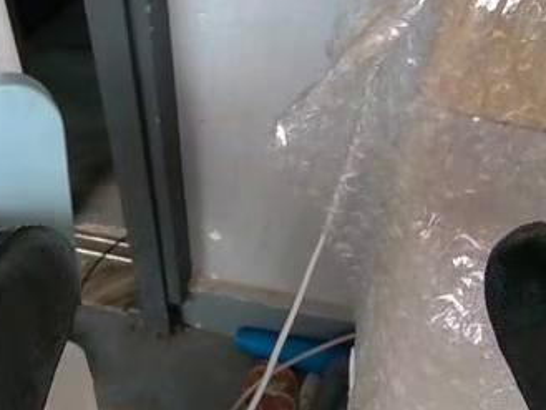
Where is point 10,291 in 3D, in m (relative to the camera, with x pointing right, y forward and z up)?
(-0.030, 0.077, -0.010)

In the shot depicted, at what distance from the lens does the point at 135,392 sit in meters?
1.00

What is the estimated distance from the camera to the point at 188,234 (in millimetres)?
1007

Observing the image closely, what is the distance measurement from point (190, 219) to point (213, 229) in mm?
37

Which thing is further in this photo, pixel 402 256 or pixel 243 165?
pixel 243 165

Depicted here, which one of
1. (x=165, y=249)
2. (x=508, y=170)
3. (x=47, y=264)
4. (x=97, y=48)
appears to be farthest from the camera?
(x=165, y=249)

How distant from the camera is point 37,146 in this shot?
0.47 metres

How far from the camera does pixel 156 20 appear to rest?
803 millimetres

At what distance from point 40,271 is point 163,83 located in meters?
0.79

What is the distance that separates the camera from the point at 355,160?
20.6 centimetres

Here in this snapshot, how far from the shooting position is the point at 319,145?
0.694ft

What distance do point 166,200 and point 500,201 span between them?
79.4 cm

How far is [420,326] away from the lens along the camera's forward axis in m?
0.21

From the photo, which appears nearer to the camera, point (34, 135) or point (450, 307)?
point (450, 307)

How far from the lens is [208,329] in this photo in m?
1.08

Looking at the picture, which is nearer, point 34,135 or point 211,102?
point 34,135

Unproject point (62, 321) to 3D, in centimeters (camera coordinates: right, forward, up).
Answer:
(-3.1, 9.7, -1.7)

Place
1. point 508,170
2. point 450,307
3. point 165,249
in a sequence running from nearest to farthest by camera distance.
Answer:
point 508,170 → point 450,307 → point 165,249

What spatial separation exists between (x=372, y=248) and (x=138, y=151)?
2.288 feet

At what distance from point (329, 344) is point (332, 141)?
2.590 feet

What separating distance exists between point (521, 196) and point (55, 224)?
40.9 cm

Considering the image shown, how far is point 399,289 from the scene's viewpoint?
0.21 m

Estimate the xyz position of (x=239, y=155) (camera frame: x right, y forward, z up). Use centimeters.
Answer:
(-4.5, 90.6, 6.6)
